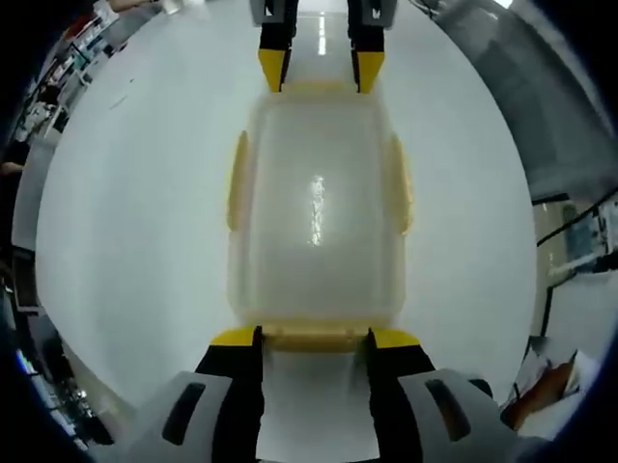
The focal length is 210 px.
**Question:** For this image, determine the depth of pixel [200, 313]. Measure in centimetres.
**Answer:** It's about 12.5 cm away.

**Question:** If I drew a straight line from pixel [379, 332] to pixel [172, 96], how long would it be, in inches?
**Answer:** About 11.7 in, straight-line.

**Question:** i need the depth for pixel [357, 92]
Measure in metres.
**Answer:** 0.145 m.

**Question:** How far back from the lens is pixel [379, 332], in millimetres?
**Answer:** Close to 96 mm.

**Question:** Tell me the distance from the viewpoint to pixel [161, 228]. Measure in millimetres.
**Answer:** 134 mm from the camera.

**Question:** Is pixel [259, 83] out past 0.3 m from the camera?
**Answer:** no

